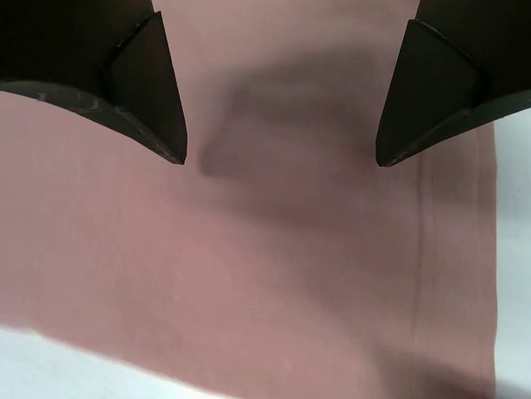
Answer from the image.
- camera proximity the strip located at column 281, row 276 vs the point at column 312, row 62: The strip located at column 281, row 276
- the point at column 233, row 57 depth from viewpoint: 7.7 in
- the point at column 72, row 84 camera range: 2.5 in
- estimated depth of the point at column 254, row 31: 7.8 in
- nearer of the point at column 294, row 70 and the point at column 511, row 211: The point at column 511, row 211
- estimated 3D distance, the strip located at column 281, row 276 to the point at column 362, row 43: 5.2 in
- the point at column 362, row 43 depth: 7.2 in
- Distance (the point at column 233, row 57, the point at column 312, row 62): 1.8 in
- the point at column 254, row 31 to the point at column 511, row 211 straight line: 6.5 in
